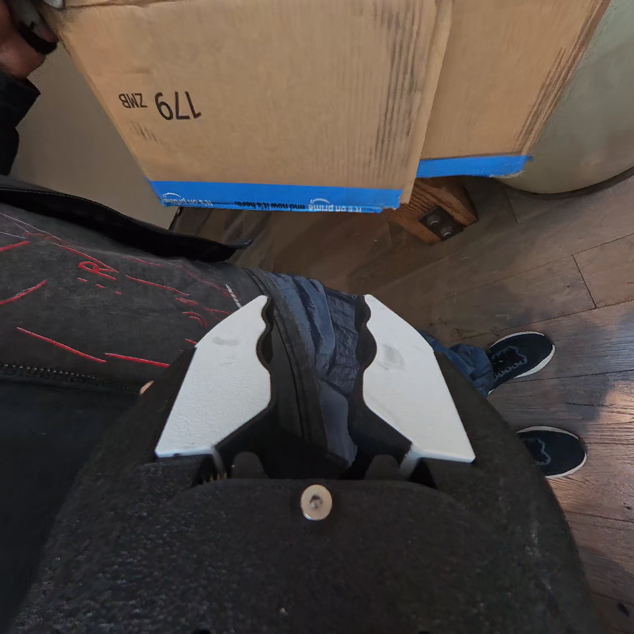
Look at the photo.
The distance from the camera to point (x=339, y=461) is 0.20 meters.
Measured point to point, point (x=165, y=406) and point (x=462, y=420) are 0.08 meters apart.
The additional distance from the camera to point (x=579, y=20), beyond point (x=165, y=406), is 0.17 meters.
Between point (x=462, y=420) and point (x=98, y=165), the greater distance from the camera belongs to point (x=98, y=165).
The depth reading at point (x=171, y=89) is 0.30 meters.
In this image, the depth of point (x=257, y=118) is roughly 0.32 meters.
